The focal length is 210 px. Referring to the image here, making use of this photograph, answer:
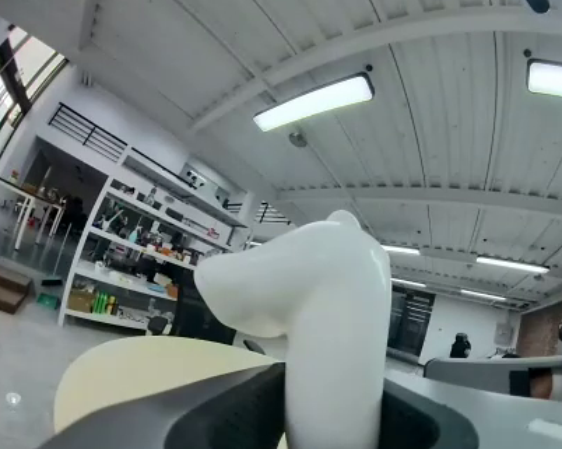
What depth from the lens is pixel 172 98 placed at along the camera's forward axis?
2609 millimetres

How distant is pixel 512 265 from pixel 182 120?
205.69 inches

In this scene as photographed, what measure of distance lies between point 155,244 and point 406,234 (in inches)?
160.72

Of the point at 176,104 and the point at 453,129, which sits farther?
the point at 176,104

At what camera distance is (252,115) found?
2515 mm

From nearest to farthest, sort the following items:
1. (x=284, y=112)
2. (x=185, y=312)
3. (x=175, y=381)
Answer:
(x=175, y=381) → (x=185, y=312) → (x=284, y=112)

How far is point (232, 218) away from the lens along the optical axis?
9.878 feet

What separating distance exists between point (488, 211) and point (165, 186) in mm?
4228

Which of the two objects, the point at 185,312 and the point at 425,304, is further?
the point at 425,304

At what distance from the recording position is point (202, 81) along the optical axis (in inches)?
87.13

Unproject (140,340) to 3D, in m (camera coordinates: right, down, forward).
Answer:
(-0.540, 0.402, 0.651)

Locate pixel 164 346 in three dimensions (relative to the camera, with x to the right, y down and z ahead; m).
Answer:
(-0.471, 0.447, 0.695)

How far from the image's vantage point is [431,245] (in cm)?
354.9

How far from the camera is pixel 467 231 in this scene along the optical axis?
2599mm

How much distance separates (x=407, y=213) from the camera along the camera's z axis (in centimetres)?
299.6

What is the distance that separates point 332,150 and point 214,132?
1746mm

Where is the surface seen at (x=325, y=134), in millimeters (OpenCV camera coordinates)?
(481, -1047, 2367)

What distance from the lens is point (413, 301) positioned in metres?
5.152

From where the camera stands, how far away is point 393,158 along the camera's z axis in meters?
2.202

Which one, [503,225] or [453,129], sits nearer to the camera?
[453,129]

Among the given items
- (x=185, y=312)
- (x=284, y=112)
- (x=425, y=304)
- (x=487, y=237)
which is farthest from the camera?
(x=425, y=304)

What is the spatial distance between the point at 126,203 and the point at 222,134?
1.631 m

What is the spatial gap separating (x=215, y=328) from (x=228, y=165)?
8.864ft
